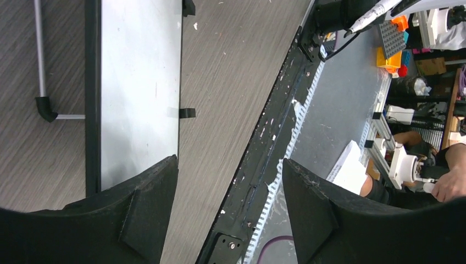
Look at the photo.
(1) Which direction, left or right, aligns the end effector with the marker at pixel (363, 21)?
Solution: right
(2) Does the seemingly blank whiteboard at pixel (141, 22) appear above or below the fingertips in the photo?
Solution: above
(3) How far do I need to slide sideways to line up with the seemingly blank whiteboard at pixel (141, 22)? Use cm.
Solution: 6.0 cm to the left
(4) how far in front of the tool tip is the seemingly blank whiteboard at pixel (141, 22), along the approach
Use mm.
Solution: 78 mm
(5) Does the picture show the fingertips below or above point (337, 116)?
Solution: below
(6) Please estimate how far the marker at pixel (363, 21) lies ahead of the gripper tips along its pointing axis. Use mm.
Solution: 107 mm
